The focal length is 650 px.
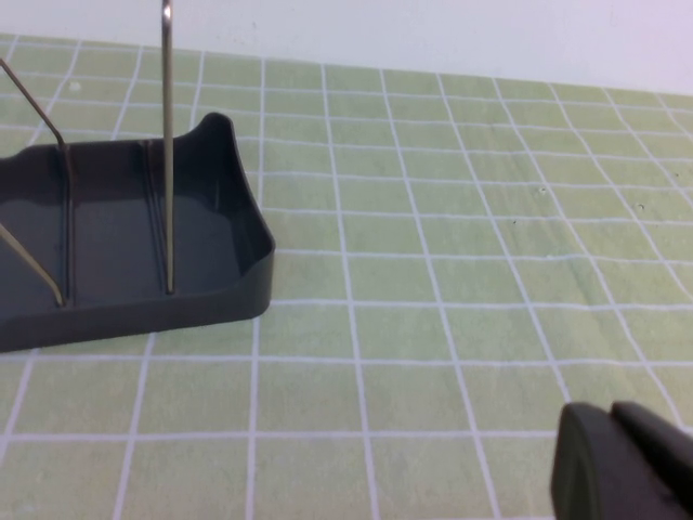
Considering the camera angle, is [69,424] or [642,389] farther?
[642,389]

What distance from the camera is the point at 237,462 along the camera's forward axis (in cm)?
28.0

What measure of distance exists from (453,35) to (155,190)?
30.7cm

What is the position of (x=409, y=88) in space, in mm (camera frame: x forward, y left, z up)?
(564, -56, 159)

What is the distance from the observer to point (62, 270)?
0.352 meters

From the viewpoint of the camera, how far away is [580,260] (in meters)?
0.420

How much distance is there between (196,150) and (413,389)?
0.689 ft

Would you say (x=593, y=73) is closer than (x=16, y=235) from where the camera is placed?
No

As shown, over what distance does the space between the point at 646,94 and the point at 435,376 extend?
43.4 cm

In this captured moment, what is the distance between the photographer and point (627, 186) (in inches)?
19.49

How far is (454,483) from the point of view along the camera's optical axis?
0.288m

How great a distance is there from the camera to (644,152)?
539mm

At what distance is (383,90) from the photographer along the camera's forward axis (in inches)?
21.80

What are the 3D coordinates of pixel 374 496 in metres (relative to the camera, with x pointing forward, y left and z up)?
(0.277, -0.012, -0.094)

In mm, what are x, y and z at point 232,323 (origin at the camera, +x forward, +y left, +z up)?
(336, 58, -25)

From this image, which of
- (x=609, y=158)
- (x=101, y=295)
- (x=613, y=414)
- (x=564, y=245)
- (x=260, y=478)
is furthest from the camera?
(x=609, y=158)

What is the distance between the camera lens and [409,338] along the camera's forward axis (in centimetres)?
34.8

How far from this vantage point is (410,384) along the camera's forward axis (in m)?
0.325

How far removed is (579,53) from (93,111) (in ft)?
1.359

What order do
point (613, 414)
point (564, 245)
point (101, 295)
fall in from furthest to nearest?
1. point (564, 245)
2. point (101, 295)
3. point (613, 414)

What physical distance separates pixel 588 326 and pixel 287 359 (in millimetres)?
175

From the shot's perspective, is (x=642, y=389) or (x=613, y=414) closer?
(x=613, y=414)

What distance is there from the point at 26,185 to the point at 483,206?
11.33 inches
